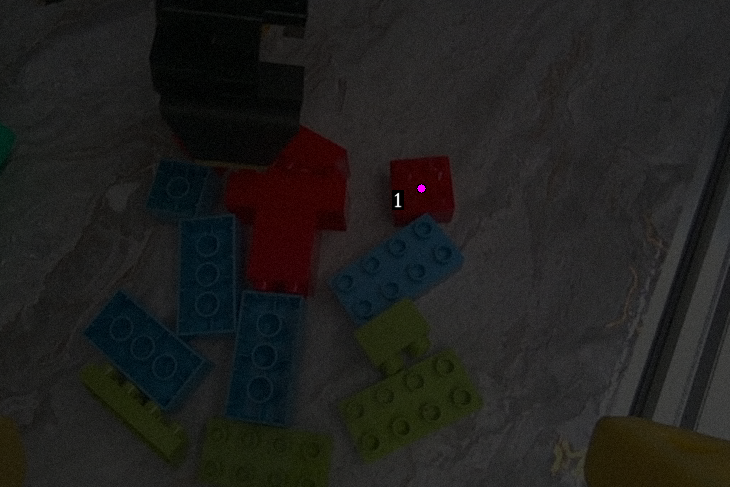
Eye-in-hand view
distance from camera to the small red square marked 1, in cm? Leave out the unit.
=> 29.9
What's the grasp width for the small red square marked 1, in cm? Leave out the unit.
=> 3.2
